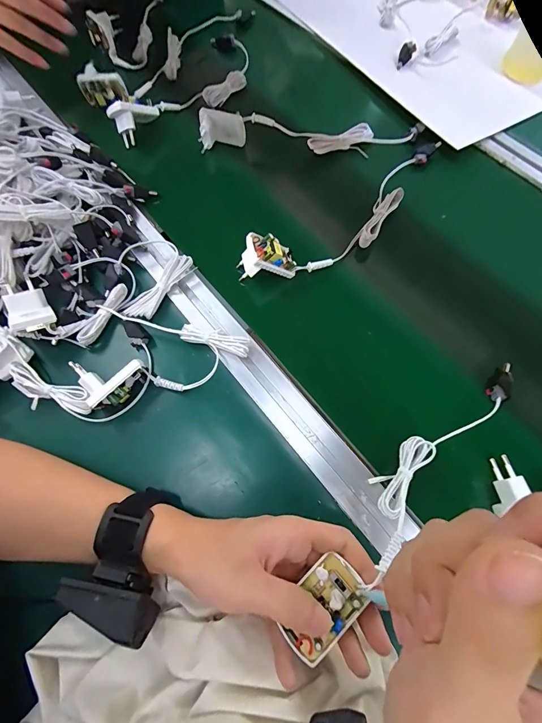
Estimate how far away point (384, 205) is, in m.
0.379
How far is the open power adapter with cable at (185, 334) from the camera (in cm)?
33.3
